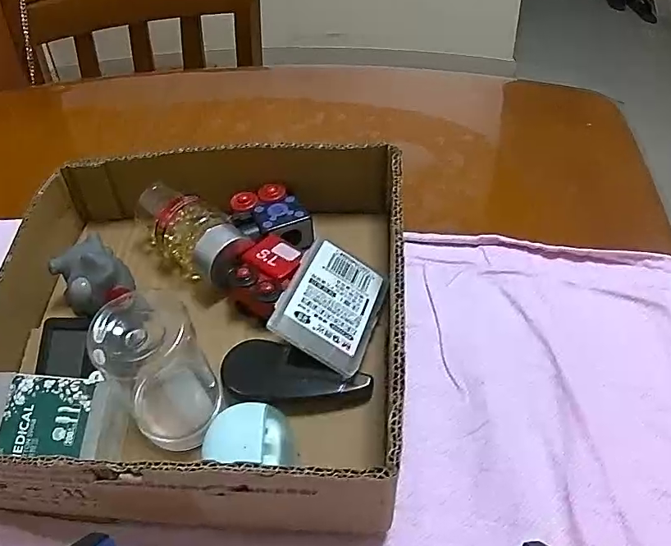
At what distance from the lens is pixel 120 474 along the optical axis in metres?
0.251

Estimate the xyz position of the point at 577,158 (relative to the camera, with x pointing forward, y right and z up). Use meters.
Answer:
(0.530, 0.220, 0.113)

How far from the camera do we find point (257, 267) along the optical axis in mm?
376

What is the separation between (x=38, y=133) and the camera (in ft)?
1.928

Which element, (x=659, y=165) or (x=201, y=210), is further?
(x=659, y=165)

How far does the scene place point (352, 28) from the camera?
205.5 centimetres

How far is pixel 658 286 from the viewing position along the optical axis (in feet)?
1.347

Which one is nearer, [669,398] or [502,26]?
[669,398]

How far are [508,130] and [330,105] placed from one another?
6.69 inches

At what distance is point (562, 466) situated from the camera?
0.320 metres

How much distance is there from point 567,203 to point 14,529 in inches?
18.59

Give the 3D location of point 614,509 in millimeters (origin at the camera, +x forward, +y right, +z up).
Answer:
(298, 159, -125)

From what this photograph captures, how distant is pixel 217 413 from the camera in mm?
318

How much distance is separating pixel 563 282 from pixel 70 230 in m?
0.363

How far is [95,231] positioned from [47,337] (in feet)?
0.409

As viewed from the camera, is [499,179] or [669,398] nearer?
[669,398]

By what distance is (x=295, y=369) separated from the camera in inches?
13.17

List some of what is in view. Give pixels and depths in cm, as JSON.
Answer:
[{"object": "pale blue ball", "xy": [247, 433], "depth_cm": 30.3}, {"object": "pink cloth", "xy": [545, 372], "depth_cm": 36.5}, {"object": "red toy car", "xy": [265, 270], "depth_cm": 37.3}, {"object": "grey toy", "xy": [94, 270], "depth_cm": 34.6}, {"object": "cardboard box", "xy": [184, 496], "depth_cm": 26.6}, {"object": "grey barcode case", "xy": [334, 302], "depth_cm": 34.7}]
